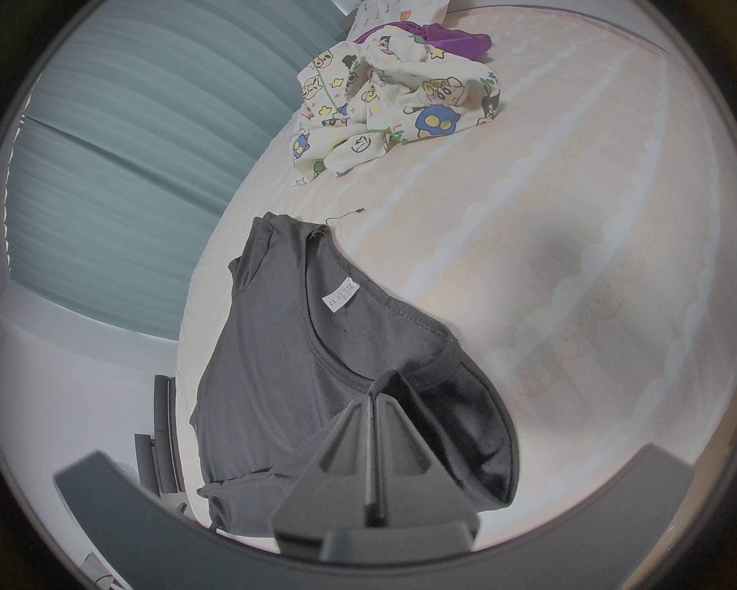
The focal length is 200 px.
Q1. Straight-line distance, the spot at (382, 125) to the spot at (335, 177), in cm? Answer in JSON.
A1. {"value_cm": 9.8}

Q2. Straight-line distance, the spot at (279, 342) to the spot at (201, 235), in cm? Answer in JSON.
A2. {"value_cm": 168.0}

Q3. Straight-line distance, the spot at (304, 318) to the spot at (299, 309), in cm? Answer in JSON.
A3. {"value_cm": 2.0}

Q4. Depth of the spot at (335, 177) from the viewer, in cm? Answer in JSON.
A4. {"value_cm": 24.8}

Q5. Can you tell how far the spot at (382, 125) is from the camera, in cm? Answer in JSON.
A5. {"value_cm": 17.3}

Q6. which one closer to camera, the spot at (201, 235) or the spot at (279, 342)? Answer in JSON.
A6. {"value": "spot at (279, 342)"}

